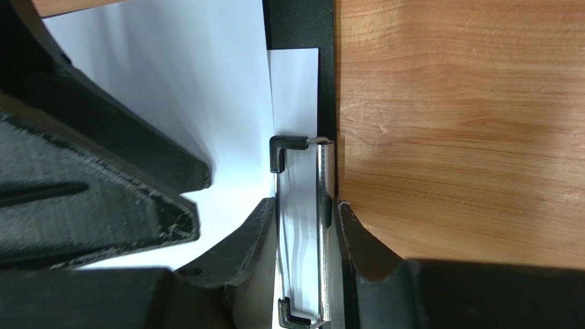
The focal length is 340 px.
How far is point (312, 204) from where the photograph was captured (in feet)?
0.486

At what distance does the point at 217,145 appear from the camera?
0.175 metres

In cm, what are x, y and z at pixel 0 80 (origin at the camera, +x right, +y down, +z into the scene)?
(-11.7, -3.3, 13.7)

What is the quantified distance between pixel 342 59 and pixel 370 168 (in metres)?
0.046

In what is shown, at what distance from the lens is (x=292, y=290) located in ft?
0.535

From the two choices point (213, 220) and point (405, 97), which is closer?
point (405, 97)

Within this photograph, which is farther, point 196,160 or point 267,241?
point 196,160

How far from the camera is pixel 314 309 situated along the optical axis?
162 mm

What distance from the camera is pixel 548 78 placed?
104 mm

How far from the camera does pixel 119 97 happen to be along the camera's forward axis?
0.206m

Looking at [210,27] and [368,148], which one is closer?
[368,148]

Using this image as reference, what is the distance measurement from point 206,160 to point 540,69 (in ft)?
0.490

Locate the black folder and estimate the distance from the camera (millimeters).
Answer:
(297,14), 140 millimeters

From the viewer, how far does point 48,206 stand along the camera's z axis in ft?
0.319

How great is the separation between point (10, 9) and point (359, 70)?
13.7 cm

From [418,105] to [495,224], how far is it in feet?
0.171

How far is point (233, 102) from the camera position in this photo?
16.4 centimetres

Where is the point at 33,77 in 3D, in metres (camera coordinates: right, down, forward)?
(-0.105, -0.036, 0.139)
